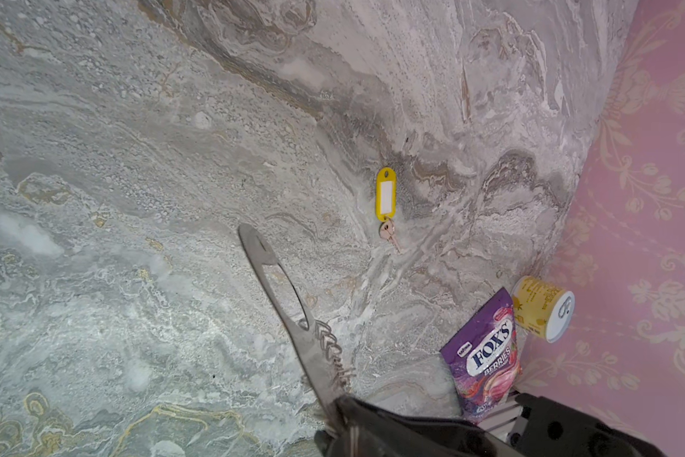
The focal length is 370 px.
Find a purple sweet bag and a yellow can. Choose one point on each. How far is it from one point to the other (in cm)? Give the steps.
Purple sweet bag: pixel (484, 361), depth ≈ 50.9 cm
Yellow can: pixel (541, 309), depth ≈ 52.0 cm
Offset in the image plane ≈ 10.6 cm
Depth offset = 52.0 - 50.9 = 1.1 cm
Distance = sqrt(offset in the image plane^2 + depth offset^2) = sqrt(10.6^2 + 1.1^2) = 10.7 cm
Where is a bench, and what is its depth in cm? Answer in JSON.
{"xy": [59, 177], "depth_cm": 20.7}
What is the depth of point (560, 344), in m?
0.660
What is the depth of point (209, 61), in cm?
23.6
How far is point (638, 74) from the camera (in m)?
0.594
